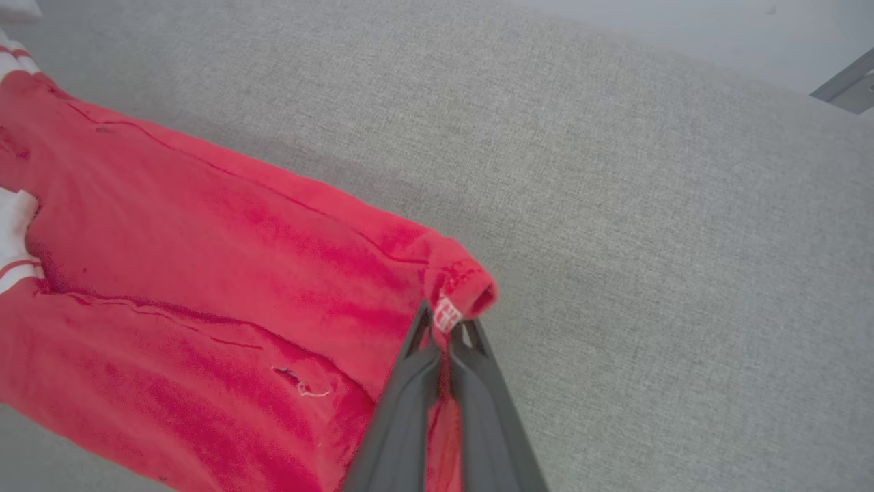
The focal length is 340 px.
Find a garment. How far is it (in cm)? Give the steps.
Position in the image: (201, 337)
Opposite edges: (119, 463), (254, 160)
Size in pixels = sqrt((254 - 119)^2 + (463 - 160)^2) = 332 px
Real size ≈ 19.2 cm
Distance from the camera = focal length * real size / size in pixels = 340 * 19.2 / 332 = 19.7 cm
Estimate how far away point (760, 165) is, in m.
0.21
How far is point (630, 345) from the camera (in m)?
0.19
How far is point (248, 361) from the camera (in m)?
0.19
